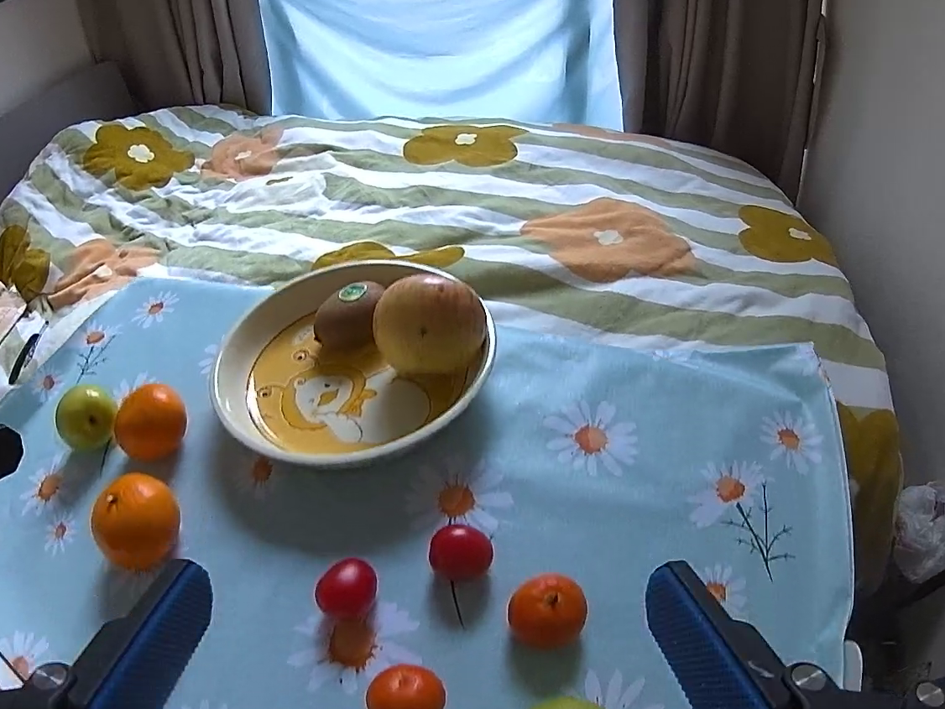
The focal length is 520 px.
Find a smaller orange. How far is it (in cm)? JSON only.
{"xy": [408, 697], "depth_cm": 20.4}
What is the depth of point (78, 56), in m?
1.098
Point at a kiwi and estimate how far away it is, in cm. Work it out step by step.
Position in the image: (342, 322)
Edges: (338, 350), (353, 282)
Apparent span = √((353 - 338)² + (350 - 282)²) = 70 px
True span ≈ 5.1 cm
Depth = focal length · true span / apparent span = 520 · 5.1 / 70 = 37.9 cm
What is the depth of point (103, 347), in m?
0.436
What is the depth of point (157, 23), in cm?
108.3
